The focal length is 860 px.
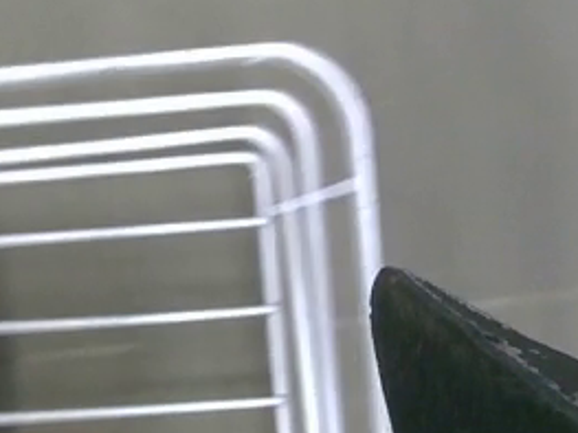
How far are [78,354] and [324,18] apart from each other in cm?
15.3

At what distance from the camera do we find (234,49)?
32.0cm

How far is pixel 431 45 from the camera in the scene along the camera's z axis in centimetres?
32.2

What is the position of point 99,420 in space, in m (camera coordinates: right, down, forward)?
(-0.068, 0.073, 0.305)

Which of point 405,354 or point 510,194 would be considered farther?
point 510,194

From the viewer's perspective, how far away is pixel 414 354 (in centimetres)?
13.5

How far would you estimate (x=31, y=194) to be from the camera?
1.025 feet

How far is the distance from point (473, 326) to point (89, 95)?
0.745 ft

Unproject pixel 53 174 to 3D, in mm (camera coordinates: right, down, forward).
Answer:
(-88, -15, 313)

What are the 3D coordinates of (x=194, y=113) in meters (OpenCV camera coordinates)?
(-0.035, -0.038, 0.317)

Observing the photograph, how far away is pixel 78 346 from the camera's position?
307mm

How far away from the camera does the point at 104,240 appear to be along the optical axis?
0.311 meters

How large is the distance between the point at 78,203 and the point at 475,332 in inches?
8.67

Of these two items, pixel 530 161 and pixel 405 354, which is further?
pixel 530 161

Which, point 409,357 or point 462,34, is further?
point 462,34

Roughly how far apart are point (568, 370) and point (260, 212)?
212 mm

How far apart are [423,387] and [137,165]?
203mm

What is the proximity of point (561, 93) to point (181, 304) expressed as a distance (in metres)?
0.153

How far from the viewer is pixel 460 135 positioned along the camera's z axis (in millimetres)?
319

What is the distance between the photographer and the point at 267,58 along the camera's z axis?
32.0 centimetres

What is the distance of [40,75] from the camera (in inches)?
12.46
